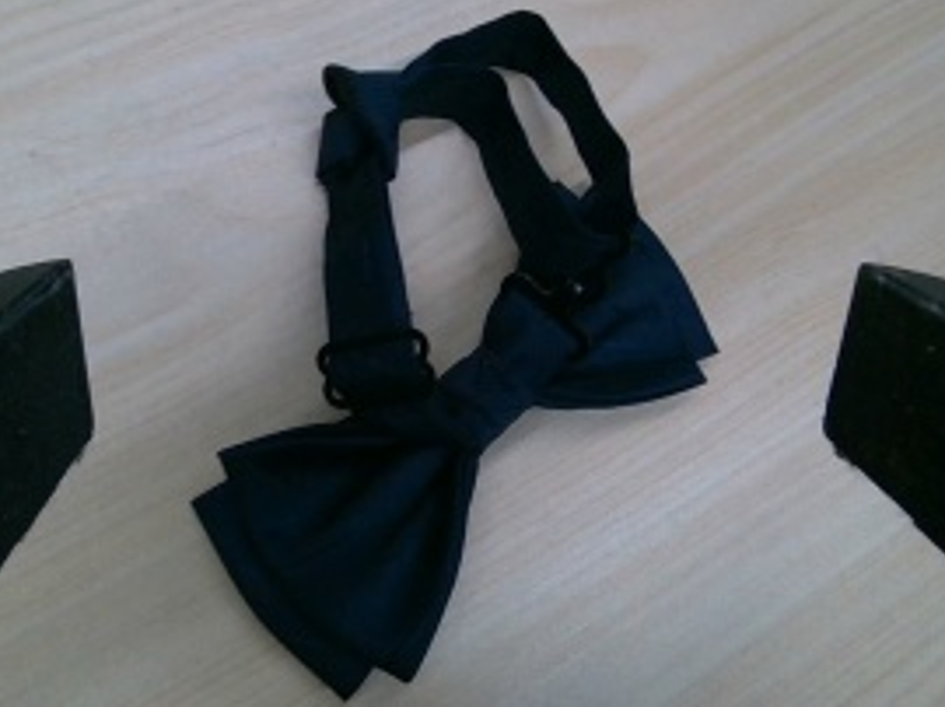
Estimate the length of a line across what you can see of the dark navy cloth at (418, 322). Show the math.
Physical size ≈ 12.7 cm
Edge pixels: (211, 536), (609, 128)
Apparent size = √((609 - 211)² + (536 - 128)²) = 570 px
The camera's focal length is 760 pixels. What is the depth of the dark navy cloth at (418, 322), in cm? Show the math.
Distance = focal length × physical size / apparent size = 760 × 12.7 / 570 = 16.9 cm
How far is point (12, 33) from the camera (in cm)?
17.0
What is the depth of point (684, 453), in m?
0.175
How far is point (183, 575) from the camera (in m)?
0.152
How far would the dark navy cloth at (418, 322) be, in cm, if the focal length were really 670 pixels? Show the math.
Distance = focal length × physical size / apparent size = 670 × 12.7 / 570 = 14.9 cm
